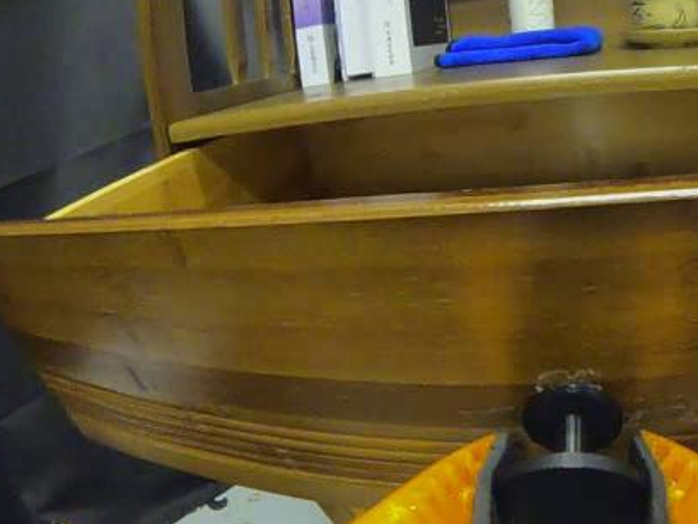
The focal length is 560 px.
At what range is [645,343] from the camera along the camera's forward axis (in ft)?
0.421

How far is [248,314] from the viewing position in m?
0.174

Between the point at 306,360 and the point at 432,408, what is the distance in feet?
0.137

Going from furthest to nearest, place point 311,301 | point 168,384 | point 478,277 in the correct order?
point 168,384 > point 311,301 > point 478,277

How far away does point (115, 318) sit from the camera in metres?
0.206

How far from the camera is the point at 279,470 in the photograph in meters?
0.207

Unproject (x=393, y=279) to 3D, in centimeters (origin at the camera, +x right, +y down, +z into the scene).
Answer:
(1.1, 0.5, 14.7)

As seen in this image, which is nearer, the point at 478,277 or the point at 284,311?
the point at 478,277

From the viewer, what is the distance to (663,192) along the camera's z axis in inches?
4.35

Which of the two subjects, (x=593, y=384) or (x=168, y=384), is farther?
(x=168, y=384)

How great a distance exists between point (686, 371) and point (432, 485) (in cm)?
7.6

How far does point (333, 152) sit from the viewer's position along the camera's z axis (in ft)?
1.571

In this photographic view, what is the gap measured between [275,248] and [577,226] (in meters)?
0.082

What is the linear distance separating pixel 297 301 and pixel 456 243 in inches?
2.10

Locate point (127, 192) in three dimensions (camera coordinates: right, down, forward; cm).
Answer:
(-12.8, -3.9, 29.5)

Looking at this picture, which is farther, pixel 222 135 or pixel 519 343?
pixel 222 135

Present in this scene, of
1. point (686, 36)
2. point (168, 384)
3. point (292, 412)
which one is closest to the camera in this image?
point (292, 412)

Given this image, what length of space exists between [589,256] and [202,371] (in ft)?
0.466

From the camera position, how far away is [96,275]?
0.200 meters

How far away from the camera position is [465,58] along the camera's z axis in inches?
17.55

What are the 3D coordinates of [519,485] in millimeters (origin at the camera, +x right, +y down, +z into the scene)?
(34, 59, 113)

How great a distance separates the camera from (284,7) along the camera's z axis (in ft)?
1.576

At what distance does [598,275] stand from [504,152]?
1.058ft
